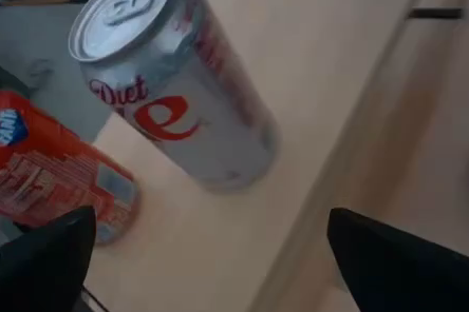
Tell me which way, left or right, the TCP should go for the red can at (14, 172). -> left
Robot, is the silver Diet Coke can at (182, 77) under 5 inches from your finger tips? -> yep
Is the red can at (14, 172) still farther away than 1.9 inches along the line the tool tip is pointing? -> yep
